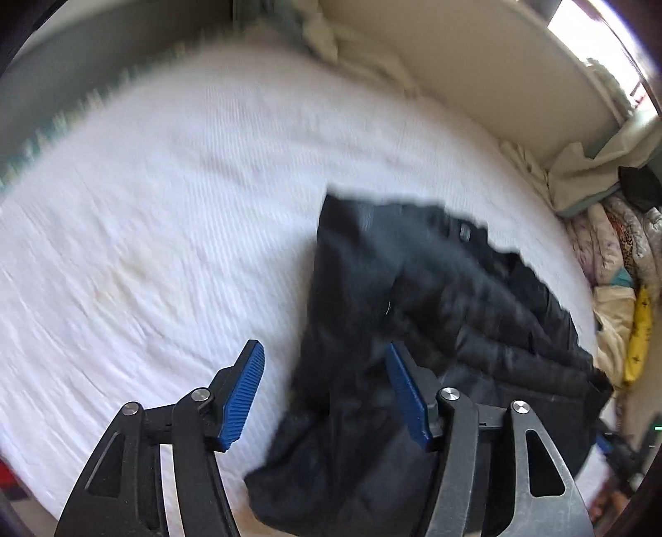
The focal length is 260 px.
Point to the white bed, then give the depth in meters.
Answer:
[165, 231], 0.227 meters

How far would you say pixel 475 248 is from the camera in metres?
0.30

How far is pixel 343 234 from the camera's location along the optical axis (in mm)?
218

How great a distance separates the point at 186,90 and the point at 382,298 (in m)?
0.54

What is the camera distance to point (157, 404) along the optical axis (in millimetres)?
158

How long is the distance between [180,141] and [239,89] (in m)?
0.20

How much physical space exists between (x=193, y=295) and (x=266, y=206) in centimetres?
13.3

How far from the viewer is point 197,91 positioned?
352 mm

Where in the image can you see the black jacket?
(434,314)

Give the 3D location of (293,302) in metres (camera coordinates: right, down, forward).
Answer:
(-0.029, 0.020, 0.235)

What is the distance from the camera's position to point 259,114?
1.166 feet

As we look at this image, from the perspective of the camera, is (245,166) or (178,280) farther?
(245,166)

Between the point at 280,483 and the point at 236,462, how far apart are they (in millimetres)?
45

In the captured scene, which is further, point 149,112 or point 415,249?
point 149,112

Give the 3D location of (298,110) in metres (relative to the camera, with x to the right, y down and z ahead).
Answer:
(-0.047, -0.307, 0.383)

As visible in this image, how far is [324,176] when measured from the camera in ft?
1.07

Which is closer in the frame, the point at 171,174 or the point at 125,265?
the point at 125,265

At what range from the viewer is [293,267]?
0.828 ft

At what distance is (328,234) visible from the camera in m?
0.22
